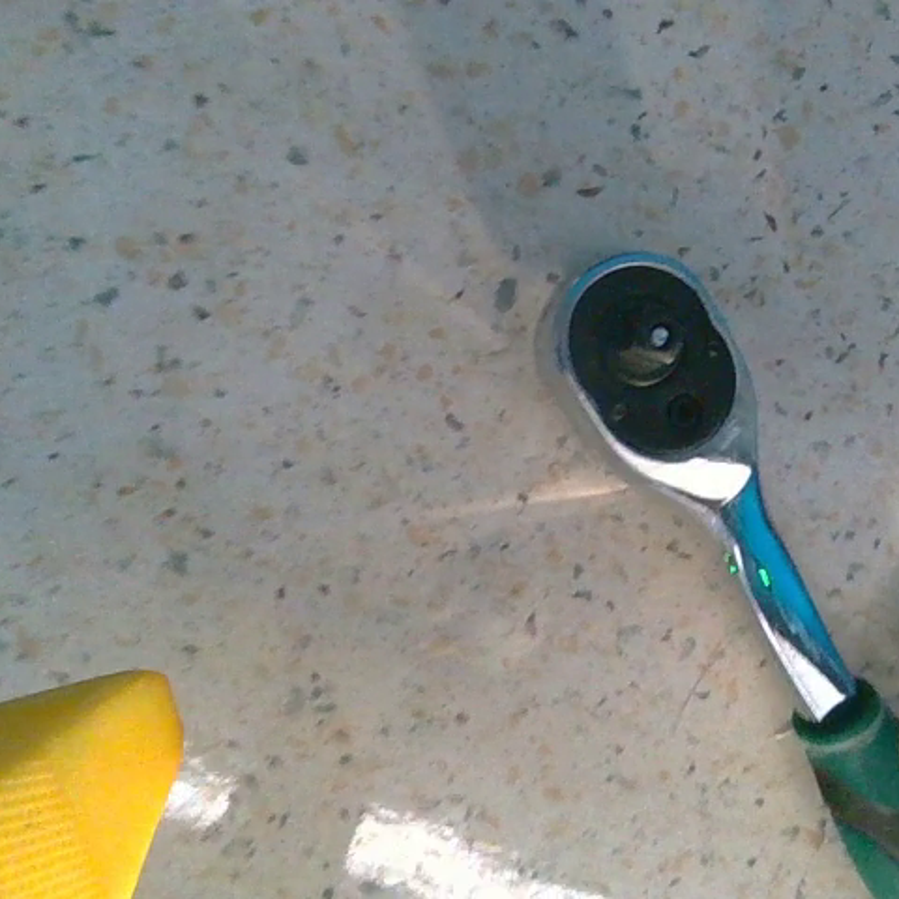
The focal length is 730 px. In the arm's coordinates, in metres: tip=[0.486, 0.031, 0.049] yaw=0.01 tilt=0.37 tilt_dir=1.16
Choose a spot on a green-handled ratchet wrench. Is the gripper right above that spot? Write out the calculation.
Green-handled ratchet wrench: at (650, 366)
Where the gripper would land: (507, 618)
Offset right in the picture ≈ 0.019 m
Offset up in the picture ≈ 0.044 m
Picture right, in the arm's axes = (cos(yaw), sin(yaw)) = (cos(0.01), sin(0.01)) = (1.000, 0.010)
Picture up, in the arm's axes = (-sin(yaw), cos(yaw)) = (-0.010, 1.000)
Move = offset right × picture right + offset up × picture up = 0.019 × (1.000, 0.010) + 0.044 × (-0.010, 1.000) = (0.019, 0.044) m
Target = tip + move = (0.486, 0.031) + (0.019, 0.044) = (0.505, 0.075) m
Length of the move = √(0.019² + 0.044²) = 0.048 m
Lined up (within 0.02 m)? 0.048 ≥ 0.02, so no
